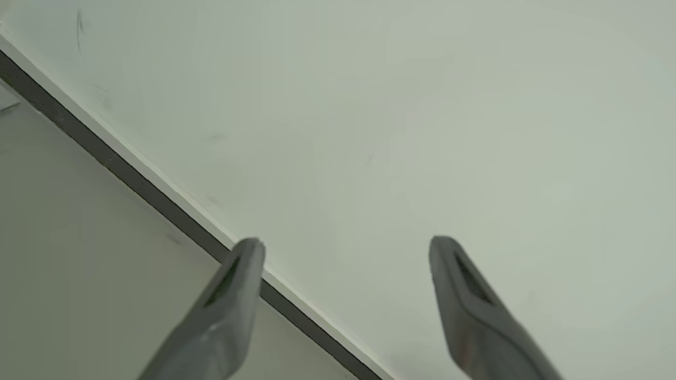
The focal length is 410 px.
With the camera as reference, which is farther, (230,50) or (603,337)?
(603,337)

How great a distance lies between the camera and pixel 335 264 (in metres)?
0.814

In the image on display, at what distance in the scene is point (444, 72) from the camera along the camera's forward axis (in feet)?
2.109

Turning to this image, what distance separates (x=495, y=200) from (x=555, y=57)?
24.3cm

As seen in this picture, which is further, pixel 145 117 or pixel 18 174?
pixel 145 117

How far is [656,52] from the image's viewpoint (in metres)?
0.601

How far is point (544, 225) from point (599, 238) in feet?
0.348

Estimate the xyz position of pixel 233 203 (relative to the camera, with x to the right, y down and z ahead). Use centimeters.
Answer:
(-19.5, 2.6, 77.5)

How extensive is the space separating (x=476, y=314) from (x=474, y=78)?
625mm

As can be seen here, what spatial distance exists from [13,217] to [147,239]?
0.207 meters

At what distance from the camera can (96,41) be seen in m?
0.671

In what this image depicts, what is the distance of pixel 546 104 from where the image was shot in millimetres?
648

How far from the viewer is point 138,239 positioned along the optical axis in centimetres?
71.6

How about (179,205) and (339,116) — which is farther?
(179,205)

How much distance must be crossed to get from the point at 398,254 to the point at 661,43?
52.6 cm

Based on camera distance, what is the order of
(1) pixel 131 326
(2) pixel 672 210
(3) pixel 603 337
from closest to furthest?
(1) pixel 131 326 → (2) pixel 672 210 → (3) pixel 603 337

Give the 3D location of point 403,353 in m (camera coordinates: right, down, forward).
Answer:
(0.148, 0.367, 0.900)

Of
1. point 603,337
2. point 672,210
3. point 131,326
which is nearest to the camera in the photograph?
point 131,326

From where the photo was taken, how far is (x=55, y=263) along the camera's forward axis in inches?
22.60

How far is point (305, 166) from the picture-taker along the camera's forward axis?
730 millimetres

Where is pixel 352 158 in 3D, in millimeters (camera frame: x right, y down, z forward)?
(26, -54, 716)

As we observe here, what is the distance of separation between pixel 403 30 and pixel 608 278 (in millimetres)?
602

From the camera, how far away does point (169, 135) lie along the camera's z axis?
0.728 m
